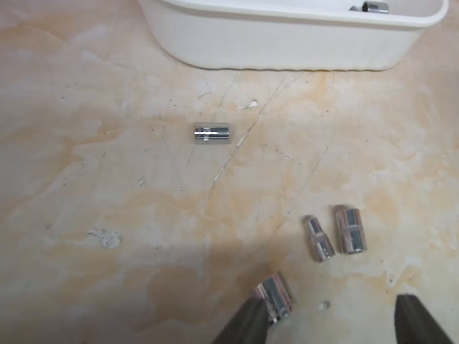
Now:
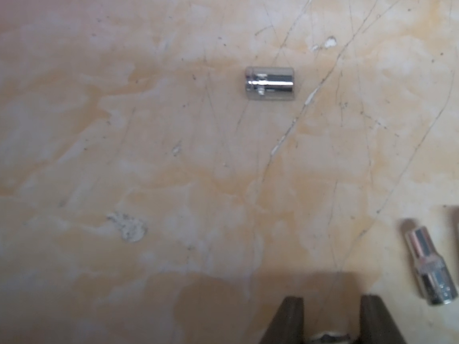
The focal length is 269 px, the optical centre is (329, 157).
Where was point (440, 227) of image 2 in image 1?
[326, 218]
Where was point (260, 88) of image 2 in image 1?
[205, 137]
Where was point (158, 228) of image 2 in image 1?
[131, 237]
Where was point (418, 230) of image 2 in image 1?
[311, 220]
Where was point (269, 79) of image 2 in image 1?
[212, 131]
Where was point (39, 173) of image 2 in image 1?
[24, 205]
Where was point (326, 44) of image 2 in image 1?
[250, 105]
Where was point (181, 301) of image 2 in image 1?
[153, 283]
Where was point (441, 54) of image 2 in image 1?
[327, 111]
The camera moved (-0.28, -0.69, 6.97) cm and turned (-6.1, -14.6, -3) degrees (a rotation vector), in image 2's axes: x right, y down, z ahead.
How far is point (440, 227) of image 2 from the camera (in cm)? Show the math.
Match in image 1: (326, 218)
Lens distortion: small
Corrected for the turn = (326, 218) rotated by (6.1, 14.6, 3) degrees = (393, 191)
Disparity in x = 393 − 440 = -47 px
Pixels from centre = 393 − 329 = 64 px
Depth = (focal length × move right − pixels from centre × move ahead) ÷ disparity = (269 × (-0.28) − 64 × 6.97) ÷ (-47) = (-75.32 − 446.08) ÷ (-47) = -521.4 ÷ (-47) = 11.1 cm
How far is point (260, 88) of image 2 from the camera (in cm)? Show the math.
Match in image 1: (205, 137)
Lens distortion: small
Corrected for the turn = (205, 137) rotated by (6.1, 14.6, 3) degrees = (282, 106)
Disparity in x = 282 − 260 = 22 px
Pixels from centre = 282 − 329 = -47 px
Depth = (focal length × move right − pixels from centre × move ahead) ÷ disparity = (269 × (-0.28) − (-47) × 6.97) ÷ 22 = (-75.32 − (-327.59)) ÷ 22 = 252.27 ÷ 22 = 11.5 cm
